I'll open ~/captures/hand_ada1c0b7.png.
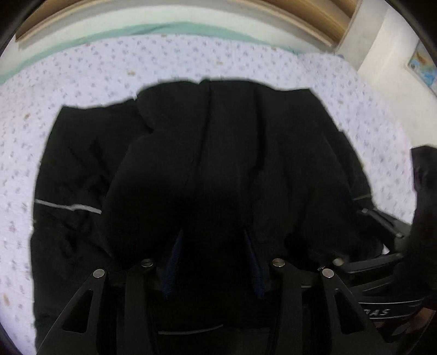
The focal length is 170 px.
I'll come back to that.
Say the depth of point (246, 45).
around 358 mm
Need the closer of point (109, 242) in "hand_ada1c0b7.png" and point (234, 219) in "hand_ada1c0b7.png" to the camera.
point (109, 242) in "hand_ada1c0b7.png"
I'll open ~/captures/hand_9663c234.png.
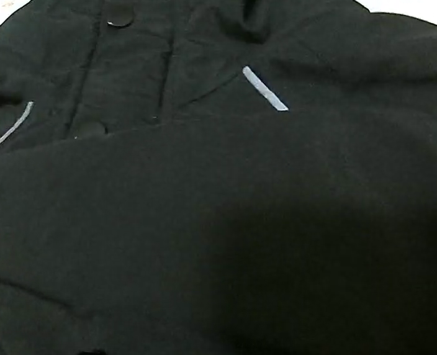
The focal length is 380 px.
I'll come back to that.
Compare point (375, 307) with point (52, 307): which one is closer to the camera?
point (375, 307)
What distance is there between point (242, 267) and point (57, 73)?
around 177 mm
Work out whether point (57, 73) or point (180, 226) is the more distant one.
point (57, 73)
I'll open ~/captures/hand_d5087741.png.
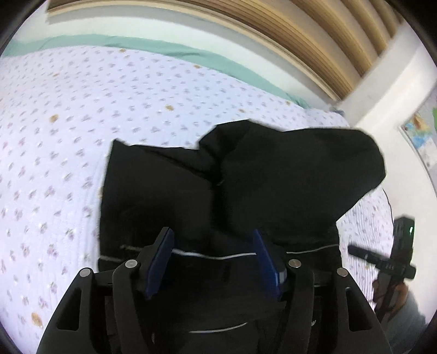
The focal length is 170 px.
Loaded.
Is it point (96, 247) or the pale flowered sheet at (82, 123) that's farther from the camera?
the pale flowered sheet at (82, 123)
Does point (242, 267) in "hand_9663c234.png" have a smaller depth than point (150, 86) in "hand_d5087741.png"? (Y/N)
Y
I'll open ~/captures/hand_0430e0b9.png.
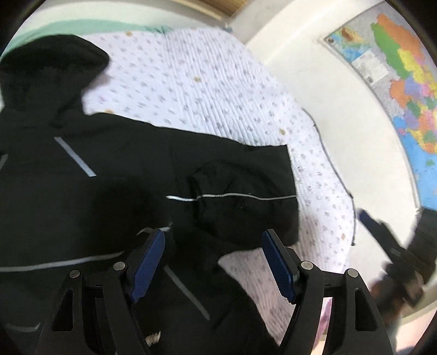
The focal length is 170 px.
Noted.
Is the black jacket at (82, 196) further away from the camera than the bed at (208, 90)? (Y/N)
N
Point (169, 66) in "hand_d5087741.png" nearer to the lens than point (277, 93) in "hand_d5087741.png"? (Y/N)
Y
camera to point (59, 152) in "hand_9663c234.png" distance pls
around 133 mm
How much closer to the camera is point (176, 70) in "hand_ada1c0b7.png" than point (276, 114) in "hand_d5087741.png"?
207 mm
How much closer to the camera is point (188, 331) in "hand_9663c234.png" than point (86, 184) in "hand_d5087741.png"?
89 mm
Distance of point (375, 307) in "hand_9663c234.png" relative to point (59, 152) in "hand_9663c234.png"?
around 118 mm
